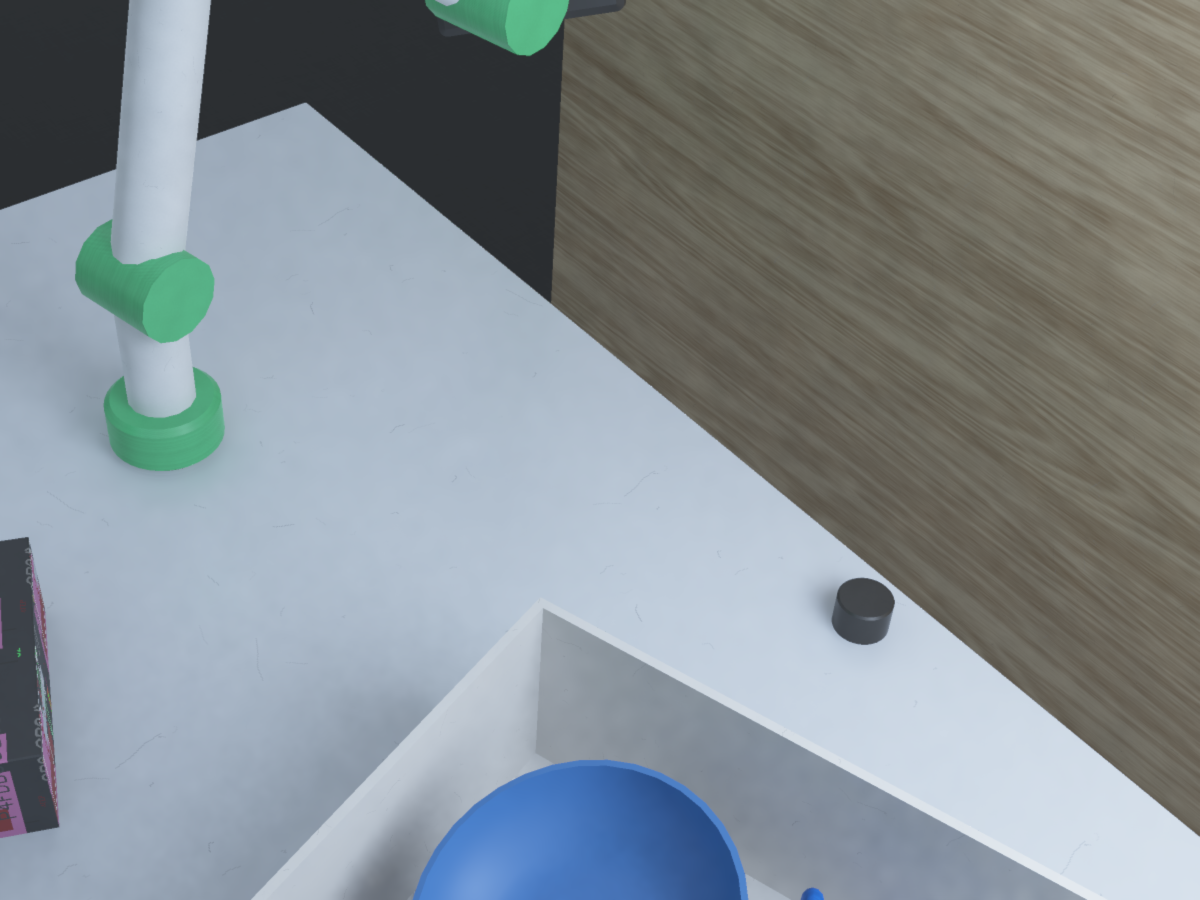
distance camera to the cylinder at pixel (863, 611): 40.5 inches
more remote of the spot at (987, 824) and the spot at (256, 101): the spot at (256, 101)
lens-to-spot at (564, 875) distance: 31.9 inches
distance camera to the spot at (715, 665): 40.3 inches
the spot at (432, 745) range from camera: 33.1 inches
